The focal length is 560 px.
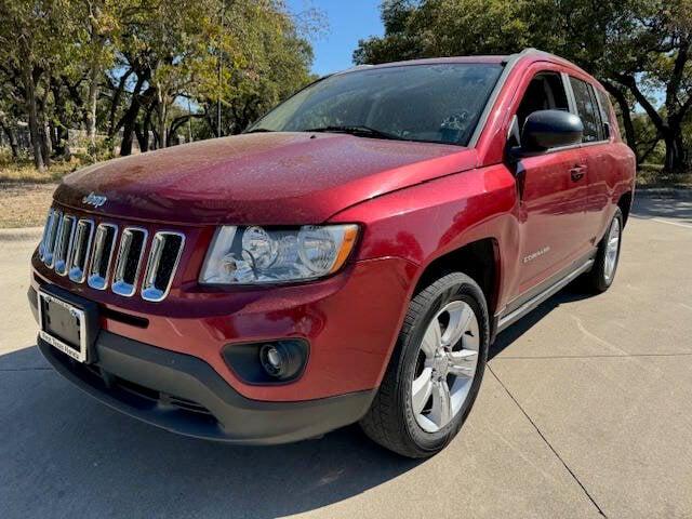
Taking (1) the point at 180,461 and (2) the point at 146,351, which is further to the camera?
(1) the point at 180,461

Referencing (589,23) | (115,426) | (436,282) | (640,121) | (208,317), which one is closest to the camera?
(208,317)

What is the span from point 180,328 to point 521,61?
93.8 inches

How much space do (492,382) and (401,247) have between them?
1553mm

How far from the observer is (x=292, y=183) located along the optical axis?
2002 millimetres

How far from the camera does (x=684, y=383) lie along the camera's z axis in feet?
10.6

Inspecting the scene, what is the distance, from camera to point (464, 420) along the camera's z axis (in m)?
2.65

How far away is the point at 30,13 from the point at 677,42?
17005 millimetres

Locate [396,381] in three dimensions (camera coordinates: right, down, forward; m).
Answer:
(0.19, 0.46, 2.11)

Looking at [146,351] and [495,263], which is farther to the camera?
[495,263]

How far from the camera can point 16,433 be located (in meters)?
2.69

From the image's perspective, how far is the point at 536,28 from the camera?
15898 millimetres

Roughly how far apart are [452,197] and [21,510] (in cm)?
208

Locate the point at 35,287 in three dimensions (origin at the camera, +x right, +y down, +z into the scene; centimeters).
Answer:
(-140, 12, 252)

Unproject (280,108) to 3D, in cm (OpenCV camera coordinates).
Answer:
(-45, -103, 385)

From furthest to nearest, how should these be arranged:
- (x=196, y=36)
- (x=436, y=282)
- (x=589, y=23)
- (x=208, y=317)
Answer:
(x=589, y=23) > (x=196, y=36) > (x=436, y=282) > (x=208, y=317)

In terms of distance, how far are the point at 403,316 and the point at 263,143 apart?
122cm

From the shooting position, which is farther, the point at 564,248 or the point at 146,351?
the point at 564,248

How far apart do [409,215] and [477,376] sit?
1023mm

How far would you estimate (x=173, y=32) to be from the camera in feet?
41.0

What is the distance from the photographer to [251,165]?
2.25 meters

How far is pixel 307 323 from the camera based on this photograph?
182 cm

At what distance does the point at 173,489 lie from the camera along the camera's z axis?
2.28m
